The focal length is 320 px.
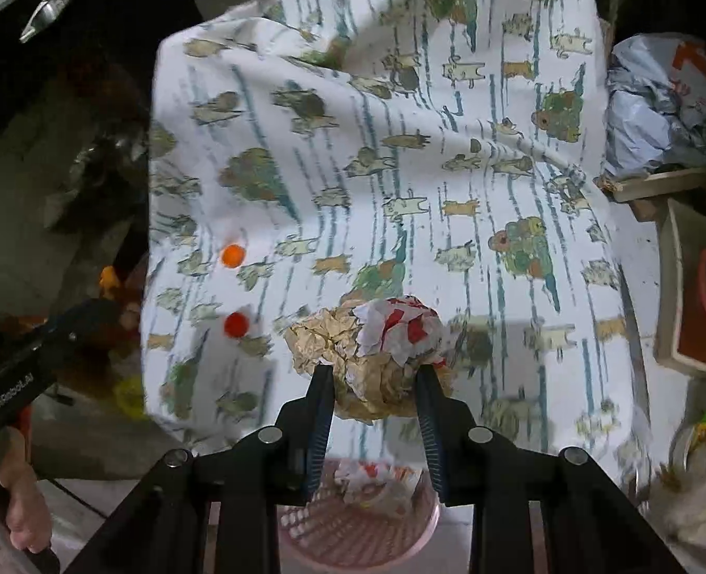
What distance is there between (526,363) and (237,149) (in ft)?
1.08

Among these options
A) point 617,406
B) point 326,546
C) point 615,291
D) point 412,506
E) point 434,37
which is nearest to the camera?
point 617,406

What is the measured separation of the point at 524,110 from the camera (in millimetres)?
305

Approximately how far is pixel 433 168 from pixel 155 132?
0.29 metres

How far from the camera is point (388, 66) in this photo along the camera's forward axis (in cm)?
28.9

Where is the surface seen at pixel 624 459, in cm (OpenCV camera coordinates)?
(23.3, 15.2, 17.3)

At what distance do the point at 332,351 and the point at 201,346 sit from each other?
28.6cm

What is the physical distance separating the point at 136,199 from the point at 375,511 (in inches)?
29.24

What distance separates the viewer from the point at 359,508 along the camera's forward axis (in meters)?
0.48

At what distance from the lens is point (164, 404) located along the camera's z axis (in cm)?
32.5

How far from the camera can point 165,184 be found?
324 mm

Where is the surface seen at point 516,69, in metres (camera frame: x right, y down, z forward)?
(0.184, -0.254, 0.274)

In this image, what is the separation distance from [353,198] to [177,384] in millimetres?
306

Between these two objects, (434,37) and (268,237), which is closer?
(434,37)

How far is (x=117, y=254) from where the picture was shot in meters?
0.54

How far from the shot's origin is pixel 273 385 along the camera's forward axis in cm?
29.8

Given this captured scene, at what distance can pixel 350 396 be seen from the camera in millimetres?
120

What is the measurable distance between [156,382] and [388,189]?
0.37m

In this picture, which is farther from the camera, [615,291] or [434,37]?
[434,37]

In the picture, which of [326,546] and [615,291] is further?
[326,546]

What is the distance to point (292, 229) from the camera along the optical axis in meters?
0.39

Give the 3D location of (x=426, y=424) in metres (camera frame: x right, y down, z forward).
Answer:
(0.022, 0.041, 0.088)

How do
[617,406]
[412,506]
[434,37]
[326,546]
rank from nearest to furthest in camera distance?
1. [617,406]
2. [434,37]
3. [326,546]
4. [412,506]
